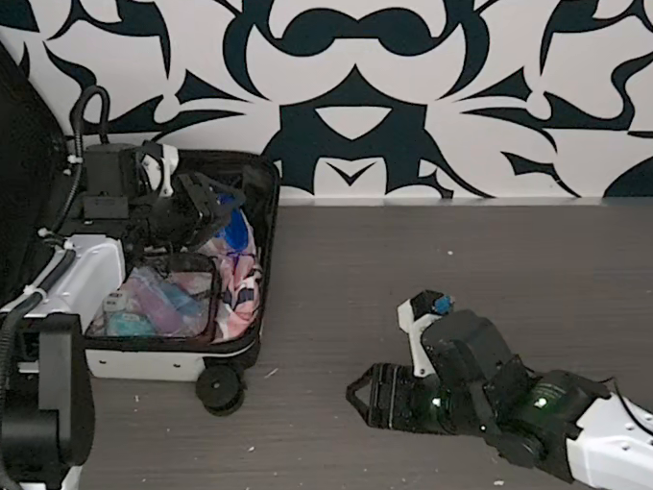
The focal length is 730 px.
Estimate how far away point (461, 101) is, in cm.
114.9
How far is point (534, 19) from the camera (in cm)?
103.1
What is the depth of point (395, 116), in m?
1.161
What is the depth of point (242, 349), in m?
0.959
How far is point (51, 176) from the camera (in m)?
1.134
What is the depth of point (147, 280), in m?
1.023
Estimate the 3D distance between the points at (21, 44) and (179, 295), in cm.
42.9
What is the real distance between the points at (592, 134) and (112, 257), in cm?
81.6
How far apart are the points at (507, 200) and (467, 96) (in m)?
0.223
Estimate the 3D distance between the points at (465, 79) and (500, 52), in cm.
6.4
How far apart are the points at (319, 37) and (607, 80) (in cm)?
44.7
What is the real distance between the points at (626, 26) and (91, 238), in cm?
80.4
